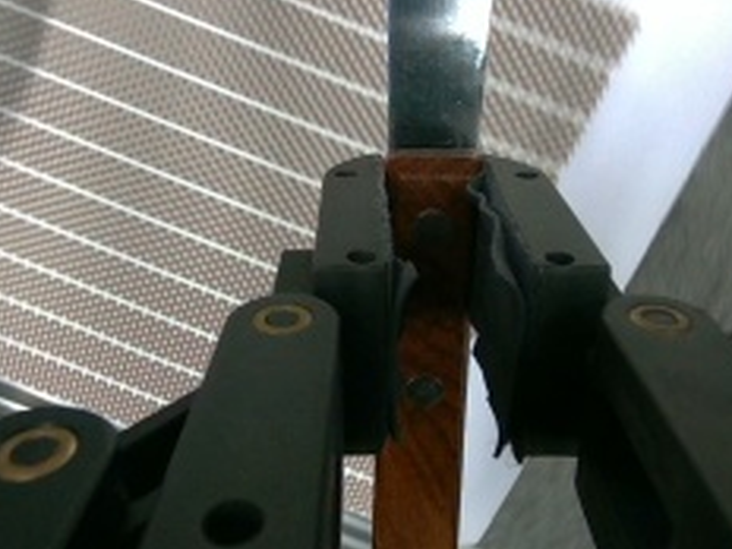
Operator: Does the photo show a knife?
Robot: yes
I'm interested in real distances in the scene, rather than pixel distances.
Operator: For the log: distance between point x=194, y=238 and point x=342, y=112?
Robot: 51mm
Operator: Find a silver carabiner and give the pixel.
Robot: I can't find the silver carabiner in this picture.
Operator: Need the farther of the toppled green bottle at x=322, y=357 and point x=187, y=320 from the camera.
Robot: I can't find the toppled green bottle in this picture.
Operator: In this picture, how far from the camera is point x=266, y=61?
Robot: 161mm
